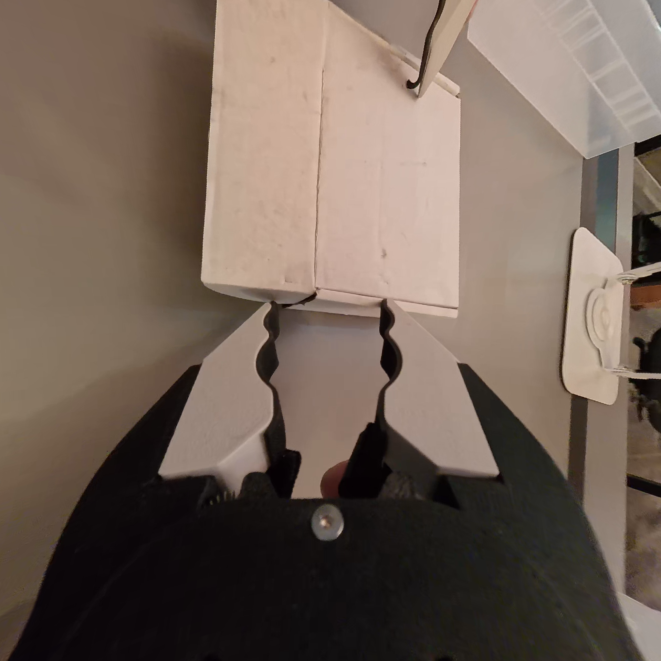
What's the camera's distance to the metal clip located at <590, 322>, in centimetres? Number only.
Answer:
37.2
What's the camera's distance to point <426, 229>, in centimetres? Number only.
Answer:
17.1
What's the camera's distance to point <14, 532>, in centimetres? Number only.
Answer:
12.2
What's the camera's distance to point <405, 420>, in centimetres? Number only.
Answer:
7.3
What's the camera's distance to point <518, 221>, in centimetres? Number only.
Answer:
31.4
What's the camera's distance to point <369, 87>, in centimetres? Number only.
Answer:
15.4
